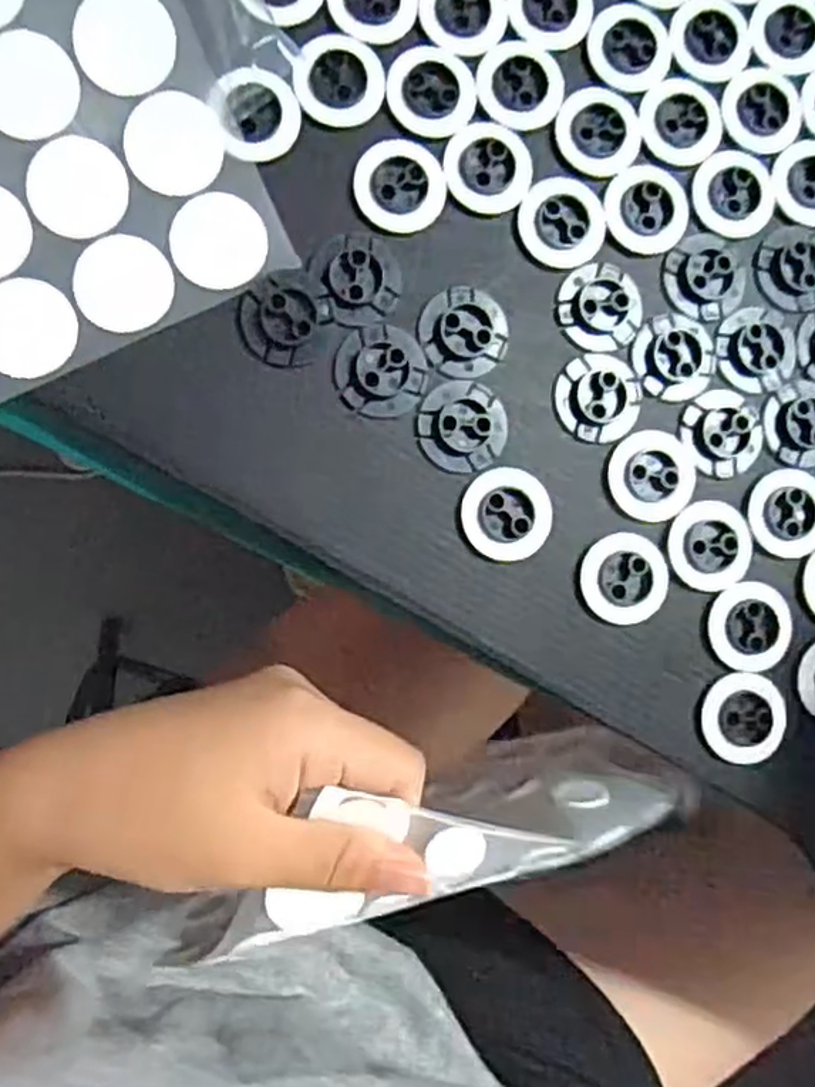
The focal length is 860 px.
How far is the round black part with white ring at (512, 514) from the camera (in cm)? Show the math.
Endpoints: (457, 515), (553, 515)
Real span ≈ 3.0 cm
Span in the image = 553 − 457 = 96 px
Depth = focal length × real span / span in the image = 860 × 3.0 / 96 = 26.9 cm
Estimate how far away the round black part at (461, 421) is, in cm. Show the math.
Endpoints: (415, 427), (508, 427)
Real span ≈ 2.9 cm
Span in the image = 508 − 415 = 93 px
Depth = focal length × real span / span in the image = 860 × 2.9 / 93 = 26.8 cm
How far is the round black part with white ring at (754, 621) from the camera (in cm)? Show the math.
Endpoints: (749, 581), (749, 672)
Real span ≈ 2.9 cm
Span in the image = 672 − 581 = 91 px
Depth = focal length × real span / span in the image = 860 × 2.9 / 91 = 27.4 cm
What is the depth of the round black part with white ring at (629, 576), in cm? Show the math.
Endpoints: (622, 532), (622, 626)
Real span ≈ 2.9 cm
Span in the image = 626 − 532 = 94 px
Depth = focal length × real span / span in the image = 860 × 2.9 / 94 = 26.5 cm
